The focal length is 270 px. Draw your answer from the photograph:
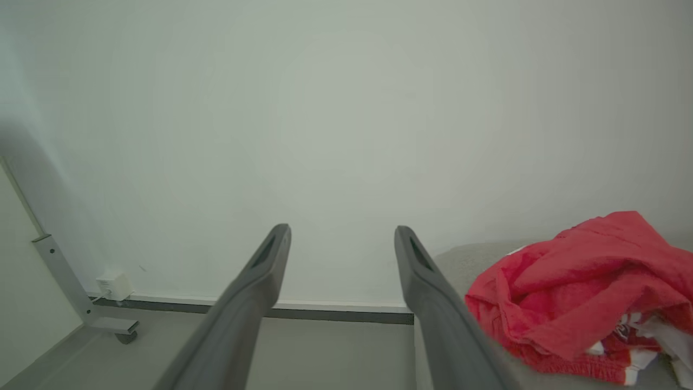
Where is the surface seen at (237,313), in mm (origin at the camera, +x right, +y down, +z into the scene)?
(-29, 26, 70)

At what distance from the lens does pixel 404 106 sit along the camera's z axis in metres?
0.521

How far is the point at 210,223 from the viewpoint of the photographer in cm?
73.4

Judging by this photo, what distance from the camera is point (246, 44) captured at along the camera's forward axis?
53.0cm

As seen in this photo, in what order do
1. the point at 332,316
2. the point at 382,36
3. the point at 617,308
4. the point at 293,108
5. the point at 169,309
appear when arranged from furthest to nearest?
the point at 169,309 > the point at 332,316 > the point at 293,108 > the point at 382,36 > the point at 617,308

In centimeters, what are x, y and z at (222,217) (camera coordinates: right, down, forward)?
(-33.5, 0.3, 71.7)

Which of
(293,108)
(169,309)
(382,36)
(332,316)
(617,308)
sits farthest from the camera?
(169,309)

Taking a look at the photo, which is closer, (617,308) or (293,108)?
(617,308)

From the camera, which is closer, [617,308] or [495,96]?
[617,308]

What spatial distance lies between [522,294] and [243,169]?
1.997ft

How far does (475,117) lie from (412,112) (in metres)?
0.119

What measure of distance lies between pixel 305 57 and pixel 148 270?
0.836 m

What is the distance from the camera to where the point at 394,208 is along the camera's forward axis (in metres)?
0.612

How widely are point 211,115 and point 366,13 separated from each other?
399mm

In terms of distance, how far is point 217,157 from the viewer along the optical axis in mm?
648

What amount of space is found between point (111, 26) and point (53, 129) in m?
0.385

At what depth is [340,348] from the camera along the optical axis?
703mm

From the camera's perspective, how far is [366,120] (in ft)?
1.792

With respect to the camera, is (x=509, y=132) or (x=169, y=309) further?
(x=169, y=309)

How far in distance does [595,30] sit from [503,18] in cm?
15.4

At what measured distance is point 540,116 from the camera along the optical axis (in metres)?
0.481

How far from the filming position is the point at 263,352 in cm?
72.3

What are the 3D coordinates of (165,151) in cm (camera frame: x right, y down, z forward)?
(-46.0, -16.6, 66.9)
